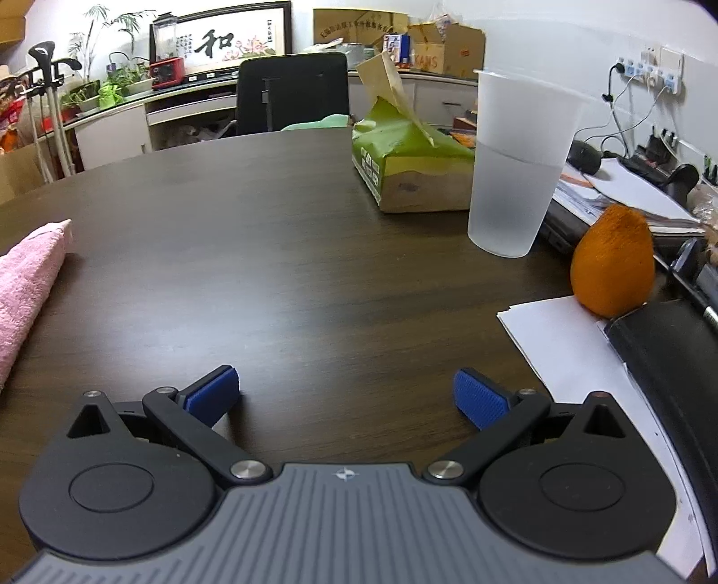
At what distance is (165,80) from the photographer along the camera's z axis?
1286 millimetres

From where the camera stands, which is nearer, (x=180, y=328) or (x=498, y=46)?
(x=180, y=328)

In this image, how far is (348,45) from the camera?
1.274 meters

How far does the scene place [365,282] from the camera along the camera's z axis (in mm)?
217

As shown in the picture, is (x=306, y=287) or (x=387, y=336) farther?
(x=306, y=287)

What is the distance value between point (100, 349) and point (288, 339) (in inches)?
4.87

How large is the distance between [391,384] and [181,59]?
1.980m

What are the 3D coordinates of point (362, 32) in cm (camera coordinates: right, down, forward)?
(8.5, -158.1, 154.7)

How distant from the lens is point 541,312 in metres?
0.194

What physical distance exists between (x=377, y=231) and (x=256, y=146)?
1.008 ft

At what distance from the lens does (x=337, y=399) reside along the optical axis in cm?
15.1

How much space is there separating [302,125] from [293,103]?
0.152m

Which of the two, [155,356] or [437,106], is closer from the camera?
[155,356]

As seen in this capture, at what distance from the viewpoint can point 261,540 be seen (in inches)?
1.61

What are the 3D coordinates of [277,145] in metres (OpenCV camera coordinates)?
(-0.108, -0.227, 0.462)

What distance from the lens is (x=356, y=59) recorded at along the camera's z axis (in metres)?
1.339

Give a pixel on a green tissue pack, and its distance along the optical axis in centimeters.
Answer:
(409,166), 26.5 centimeters

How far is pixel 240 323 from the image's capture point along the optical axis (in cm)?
18.7
